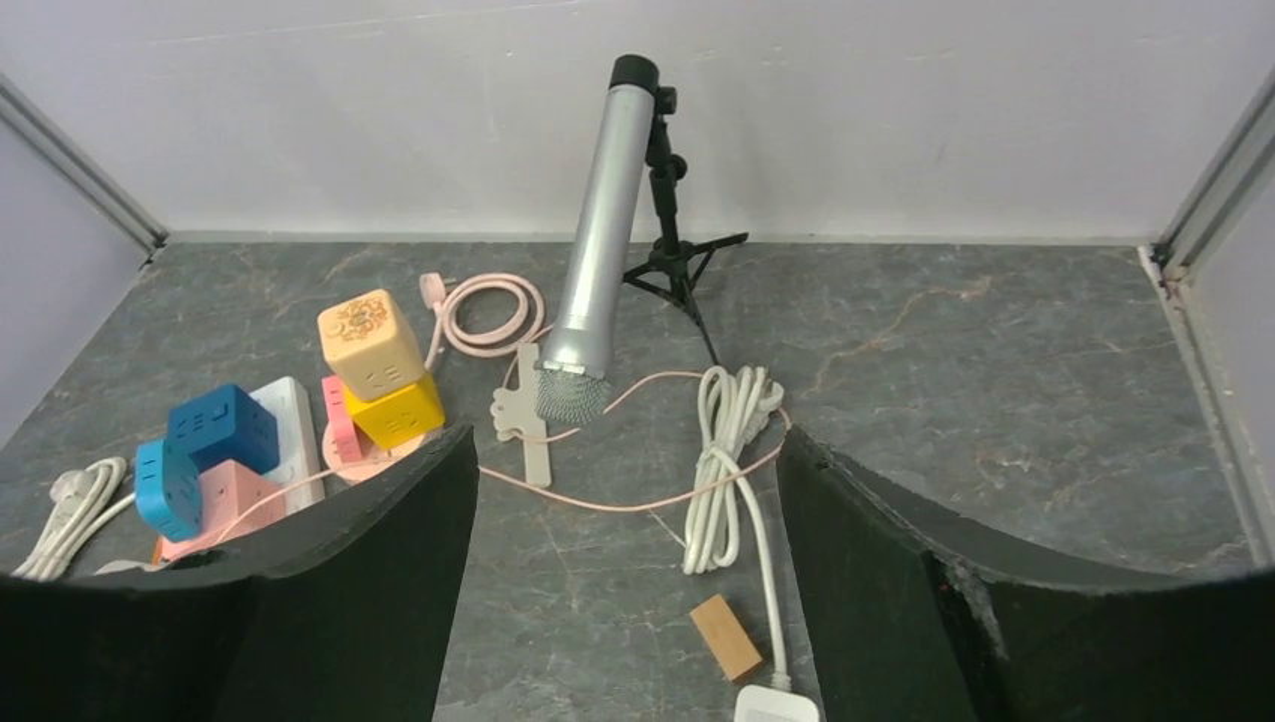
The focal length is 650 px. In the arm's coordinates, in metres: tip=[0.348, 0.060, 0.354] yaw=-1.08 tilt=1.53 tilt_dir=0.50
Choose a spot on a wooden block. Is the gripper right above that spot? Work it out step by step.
Wooden block: pixel (714, 620)
Spot straight below the gripper: (727, 703)
Offset right in the picture ~ -0.003 m
Offset up in the picture ~ 0.046 m
Picture right, in the arm's axes = (cos(yaw), sin(yaw)) = (cos(-1.08), sin(-1.08)) = (0.471, -0.882)
Picture up, in the arm's axes = (-sin(yaw), cos(yaw)) = (0.882, 0.471)
Move = offset right * picture right + offset up * picture up = -0.003 * (0.471, -0.882) + 0.046 * (0.882, 0.471) = (0.039, 0.024) m
Goal = tip + move = (0.348, 0.060) + (0.039, 0.024) = (0.387, 0.084) m
Distance to move = sqrt(0.039**2 + 0.024**2) = 0.046 m
Lined up (within 0.02 m)? 0.046 >= 0.02, so no
